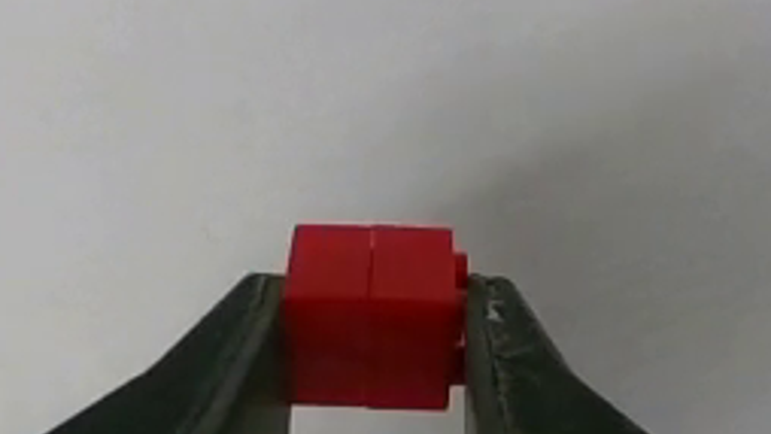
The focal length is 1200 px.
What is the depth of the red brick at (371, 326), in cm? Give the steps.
Real span ≈ 2.2 cm
Endpoints: (369, 407), (375, 225)
Apparent span = √((375 - 369)² + (407 - 225)²) = 182 px
Depth = focal length · real span / apparent span = 1200 · 2.2 / 182 = 14.5 cm
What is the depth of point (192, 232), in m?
0.229
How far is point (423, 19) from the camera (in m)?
0.210
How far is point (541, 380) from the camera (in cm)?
10.5
